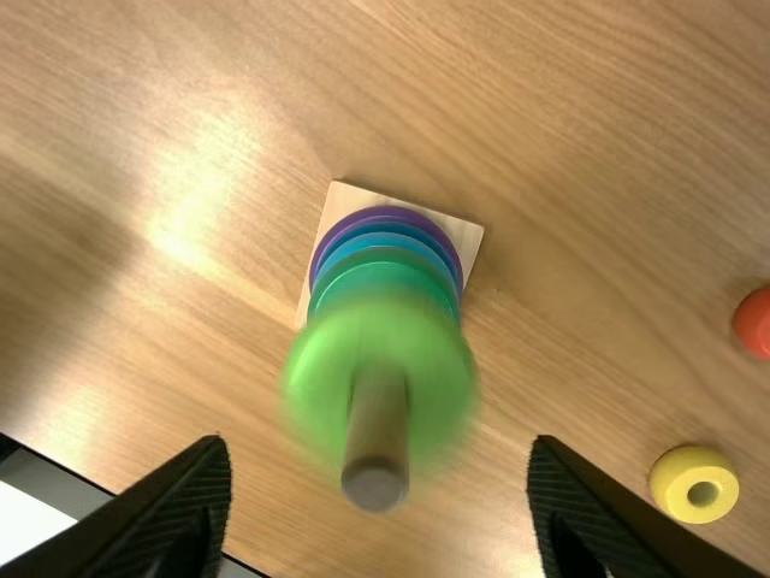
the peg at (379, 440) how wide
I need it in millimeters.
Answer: Roughly 13mm.
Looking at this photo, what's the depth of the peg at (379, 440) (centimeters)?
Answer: About 9.6cm.
